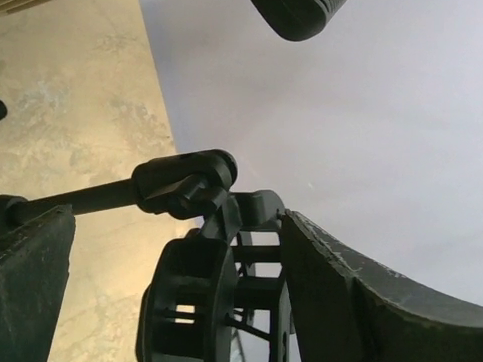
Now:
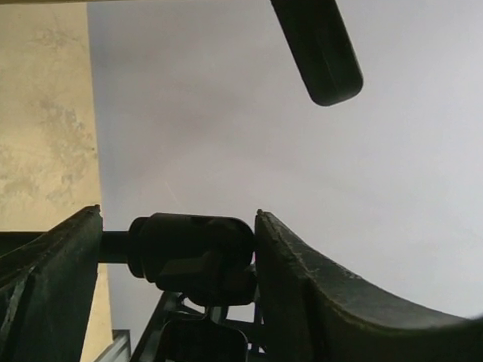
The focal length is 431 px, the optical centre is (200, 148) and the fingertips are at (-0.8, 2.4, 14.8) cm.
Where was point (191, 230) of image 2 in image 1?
[175, 164]
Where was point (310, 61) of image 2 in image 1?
[266, 1]
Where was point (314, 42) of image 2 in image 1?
out of view
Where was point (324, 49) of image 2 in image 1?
out of view
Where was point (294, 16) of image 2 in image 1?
out of view
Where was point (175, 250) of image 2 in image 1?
[161, 181]
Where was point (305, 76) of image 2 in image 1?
[267, 17]
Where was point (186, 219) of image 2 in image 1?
[175, 158]
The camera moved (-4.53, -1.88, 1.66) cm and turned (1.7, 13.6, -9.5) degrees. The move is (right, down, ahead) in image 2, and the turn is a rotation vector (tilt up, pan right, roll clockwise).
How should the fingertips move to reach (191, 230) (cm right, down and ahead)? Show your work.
Same point in image 1: (175, 164)
Lens distortion: small
Without the rotation = (175, 164) rotated by (-1.7, -13.6, 9.5) degrees = (66, 165)
Shift in x = 66 - 191 = -125 px
Pixels from centre = 66 - 200 = -134 px
Depth = (focal length × move right - pixels from centre × move ahead) / shift = (431 × (-4.53) - (-134) × 1.66) / (-125) = (-1952.43 - (-222.44)) / (-125) = -1729.99 / (-125) = 13.8 cm
Right of the camera = (x - centre x) × depth / focal length = (191 - 200) × 13.8 / 431 = -0.3 cm
Down from the camera = (y - centre y) × depth / focal length = (230 - 148) × 13.8 / 431 = 2.6 cm
From the fingertips = (right, down, depth) - fingertips = (-0.3, 2.6, 13.8) - (-0.8, 2.4, 14.8) = (0.5, 0.2, -1.0) cm
Between the fingers? yes
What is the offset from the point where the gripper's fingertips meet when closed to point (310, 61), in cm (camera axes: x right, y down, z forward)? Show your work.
Same point in image 1: (266, 1)
Lens distortion: small
Without the rotation = (266, 1) rotated by (-1.7, -13.6, 9.5) degrees = (185, 21)
Shift in x = 185 - 310 = -125 px
Pixels from centre = 185 - 200 = -15 px
Depth = (focal length × move right - pixels from centre × move ahead) / shift = (431 × (-4.53) - (-15) × 1.66) / (-125) = (-1952.43 - (-24.9)) / (-125) = -1927.53 / (-125) = 15.4 cm
Right of the camera = (x - centre x) × depth / focal length = (310 - 200) × 15.4 / 431 = 3.9 cm
Down from the camera = (y - centre y) × depth / focal length = (61 - 148) × 15.4 / 431 = -3.1 cm
From the fingertips = (right, down, depth) - fingertips = (3.9, -3.1, 15.4) - (-0.8, 2.4, 14.8) = (4.7, -5.5, 0.6) cm
Between the fingers? no
